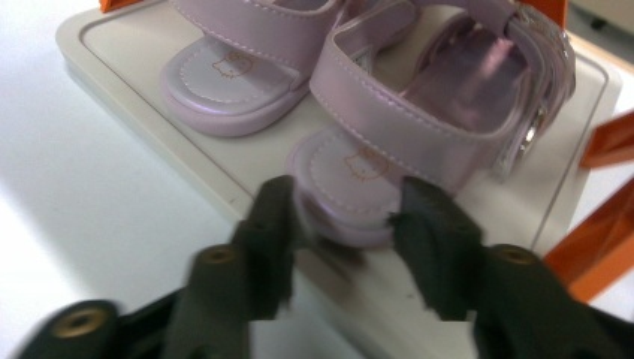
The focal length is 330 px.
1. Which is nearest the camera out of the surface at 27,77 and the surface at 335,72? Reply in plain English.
The surface at 335,72, by the look of it.
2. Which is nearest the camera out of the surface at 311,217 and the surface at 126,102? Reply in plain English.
The surface at 311,217, by the look of it.
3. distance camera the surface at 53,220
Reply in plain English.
118 millimeters.
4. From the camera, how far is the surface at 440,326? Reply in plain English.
Maybe 113 millimeters.
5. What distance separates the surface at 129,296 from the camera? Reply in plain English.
The depth is 109 millimeters.
